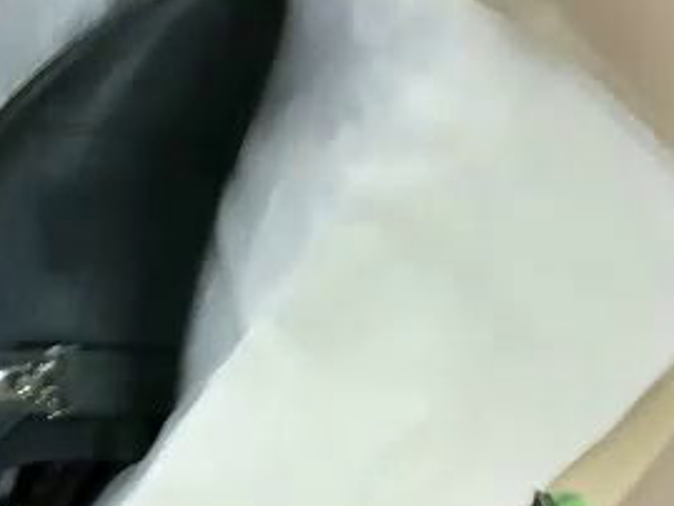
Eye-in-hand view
Give me the range from the camera to the shoe at column 78, row 246. (in millimeters) No need to be exact. Answer: 296 mm
What depth does the camera see pixel column 226, row 306 at in millimeters? No need to be exact. Answer: 286 mm
Quick one: depth of pixel column 6, row 442 in millimeters? No need to be exact. Answer: 301 mm
At what distance from the camera does pixel column 169, row 103 appear in millimeters? No need to be exact. Answer: 296 mm
how far pixel column 96, row 118 from the shoe at column 78, row 246
(in millimeters) No need to be exact. Answer: 44 mm
